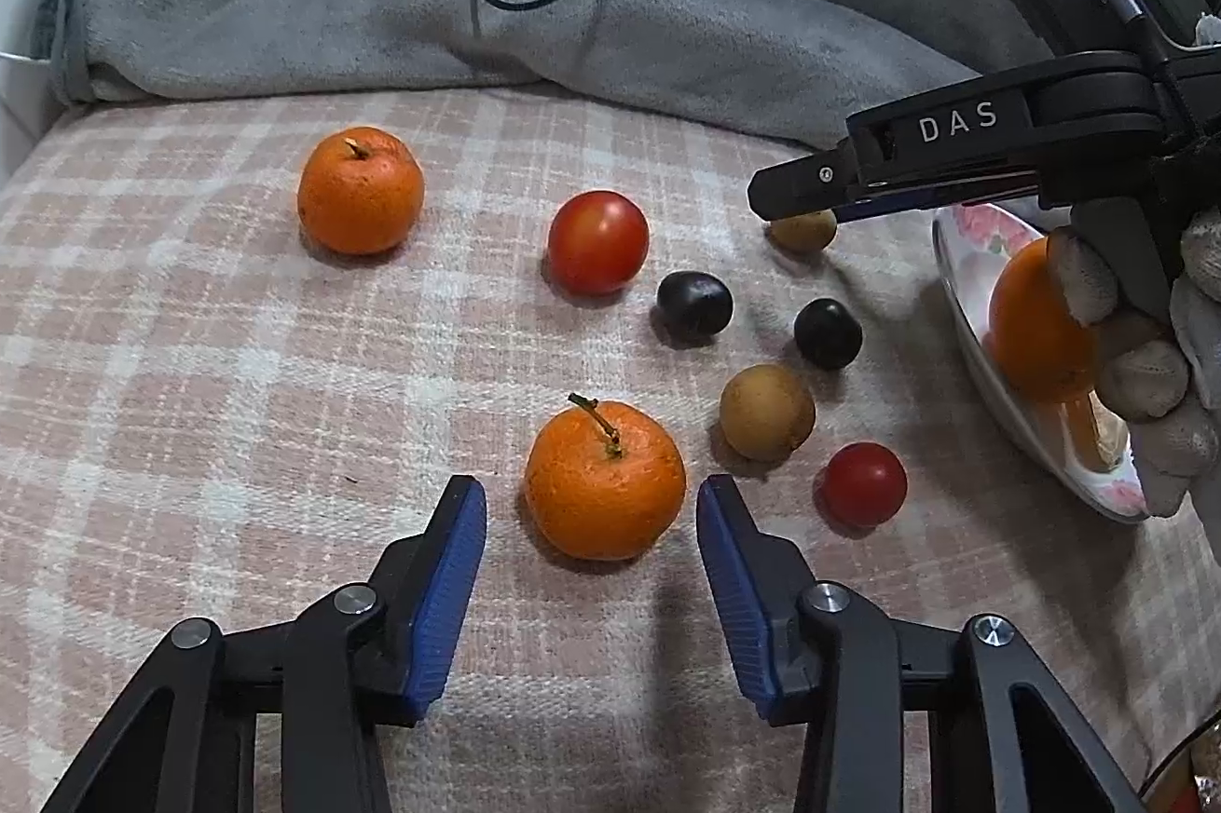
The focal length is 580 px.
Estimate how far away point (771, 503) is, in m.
0.15
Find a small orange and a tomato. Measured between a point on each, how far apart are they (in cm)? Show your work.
Small orange: pixel (362, 179), depth: about 15.1 cm
Tomato: pixel (600, 234), depth: about 16.8 cm
Difference across the image: about 7.0 cm
Depth difference = 16.8 - 15.1 = 1.7 cm
Straight-line distance = sqrt(difference across the image^2 + depth difference^2) = sqrt(7.0^2 + 1.7^2) = 7.2 cm
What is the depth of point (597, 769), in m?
0.10
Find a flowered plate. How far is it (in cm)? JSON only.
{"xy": [978, 237], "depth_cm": 23.7}
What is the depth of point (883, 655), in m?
0.06
